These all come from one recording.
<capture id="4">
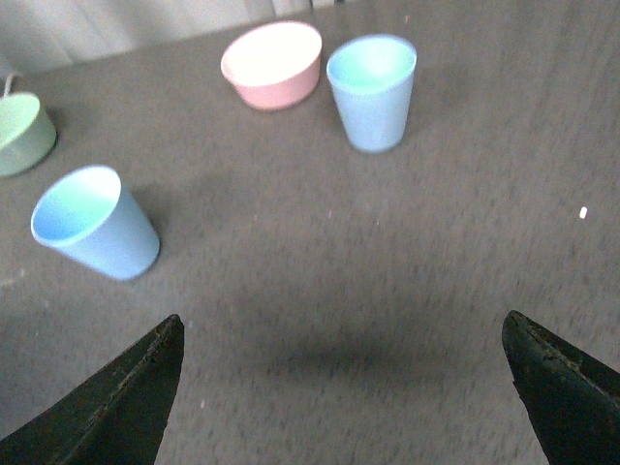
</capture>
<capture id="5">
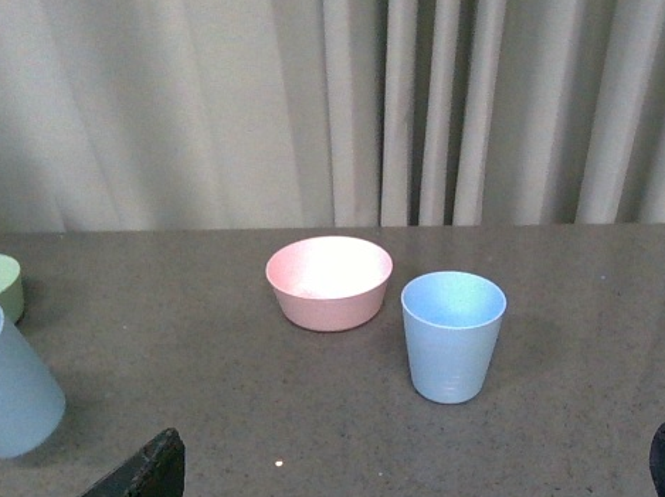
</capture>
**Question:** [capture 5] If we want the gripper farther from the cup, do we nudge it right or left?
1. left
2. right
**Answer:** 1

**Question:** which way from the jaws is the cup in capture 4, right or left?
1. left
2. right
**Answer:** 1

